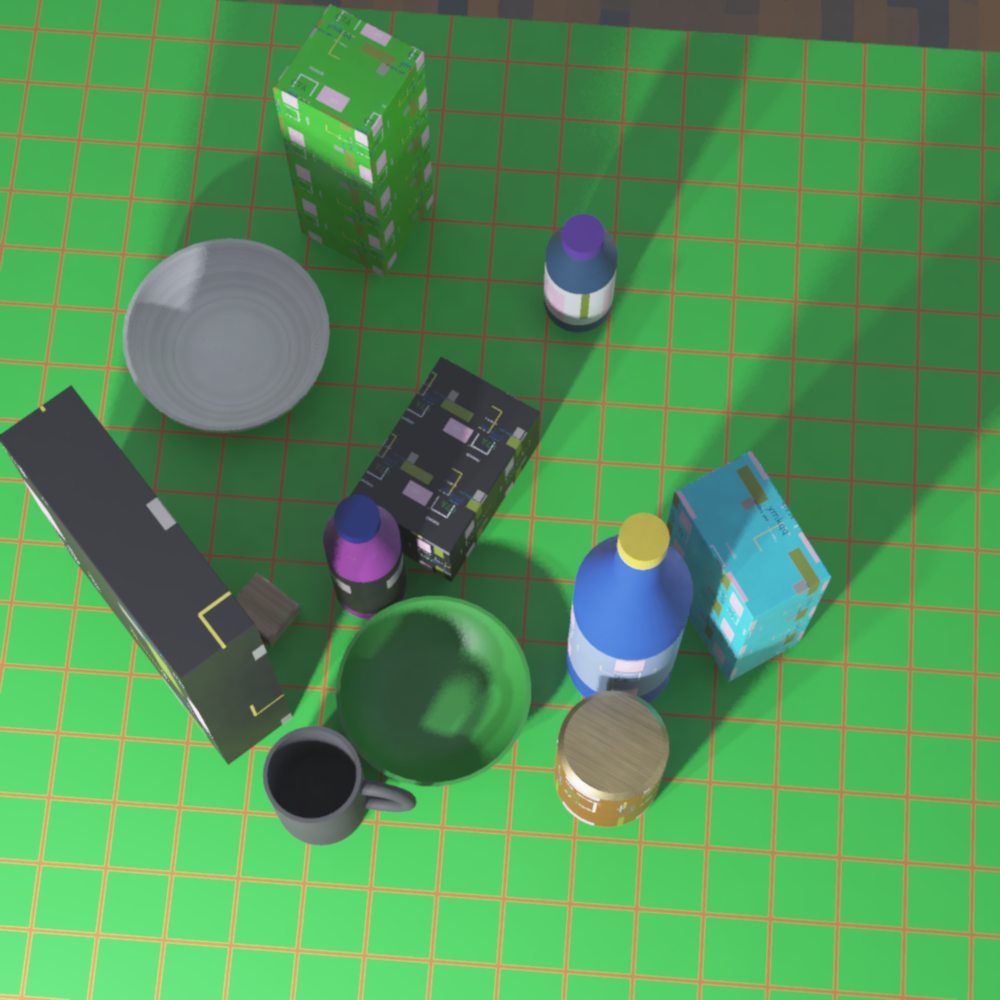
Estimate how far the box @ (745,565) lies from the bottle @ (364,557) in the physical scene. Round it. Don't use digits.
Twenty-five centimetres.
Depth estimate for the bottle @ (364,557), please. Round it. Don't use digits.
One hundred fifty-five centimetres.
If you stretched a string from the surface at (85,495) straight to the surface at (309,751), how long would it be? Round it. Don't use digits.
Twenty-nine centimetres.
